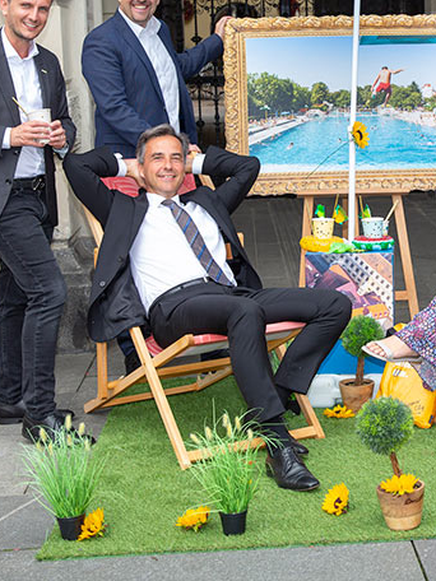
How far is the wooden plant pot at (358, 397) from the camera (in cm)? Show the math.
Edge pixels: (339, 387), (374, 387)
Actual span ≈ 14.4 cm
Span in the image = 374 − 339 = 35 px
Focal length ≈ 1220 px
Depth = focal length × actual span / span in the image = 1220 × 14.4 / 35 = 501.9 cm
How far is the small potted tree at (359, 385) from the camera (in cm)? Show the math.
Edge pixels: (367, 315), (349, 410)
Actual span ≈ 39.9 cm
Span in the image = √((367 − 349)² + (410 − 315)²) = 97 px
Depth = focal length × actual span / span in the image = 1220 × 39.9 / 97 = 501.8 cm
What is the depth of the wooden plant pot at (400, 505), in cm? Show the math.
Edge pixels: (417, 480), (417, 527)
Actual span ≈ 14.3 cm
Span in the image = 527 − 480 = 47 px
Depth = focal length × actual span / span in the image = 1220 × 14.3 / 47 = 371.2 cm
